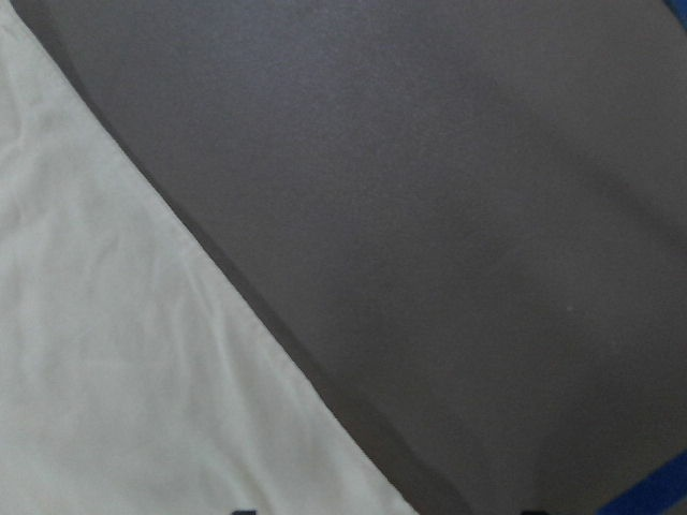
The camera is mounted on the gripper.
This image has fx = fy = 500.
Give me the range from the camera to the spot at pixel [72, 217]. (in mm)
Roughly 192 millimetres from the viewpoint.
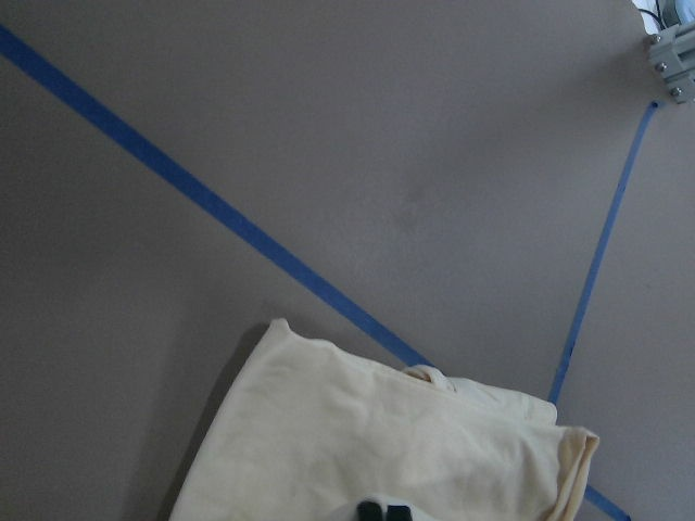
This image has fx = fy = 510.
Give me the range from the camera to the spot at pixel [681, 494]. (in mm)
Roughly 436 millimetres from the viewpoint.
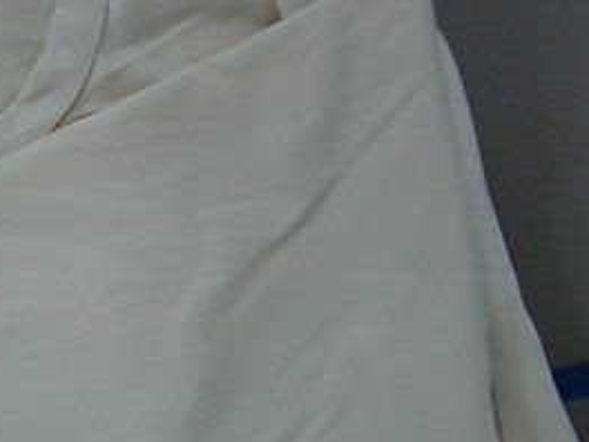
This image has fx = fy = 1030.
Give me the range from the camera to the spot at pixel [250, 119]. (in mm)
Roughly 321 millimetres from the viewpoint.
